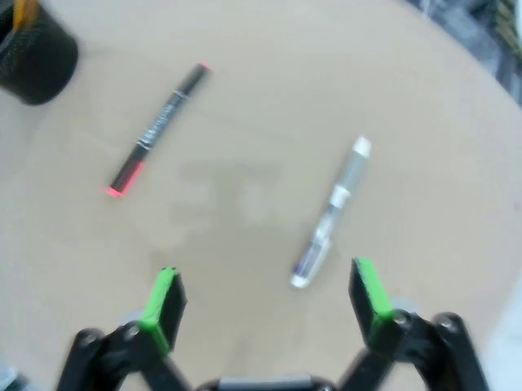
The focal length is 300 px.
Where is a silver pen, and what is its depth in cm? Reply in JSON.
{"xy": [305, 270], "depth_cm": 24.7}
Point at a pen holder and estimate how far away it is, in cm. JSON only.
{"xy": [38, 53], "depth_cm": 15.7}
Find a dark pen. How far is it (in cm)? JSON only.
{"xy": [133, 166], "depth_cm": 22.1}
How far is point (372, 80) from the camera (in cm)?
25.5
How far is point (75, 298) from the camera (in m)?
0.223
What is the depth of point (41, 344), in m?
0.218
